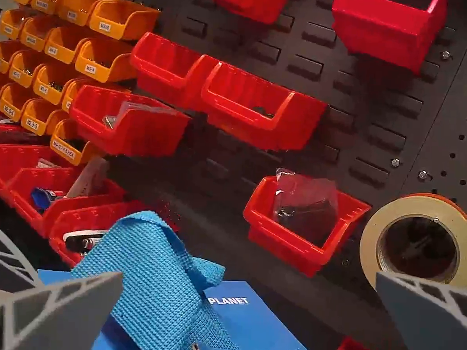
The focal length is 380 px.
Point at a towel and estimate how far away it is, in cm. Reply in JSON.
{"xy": [151, 299], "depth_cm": 19.7}
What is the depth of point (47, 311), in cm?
7.4
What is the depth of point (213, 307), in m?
0.28
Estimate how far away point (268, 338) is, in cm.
27.4
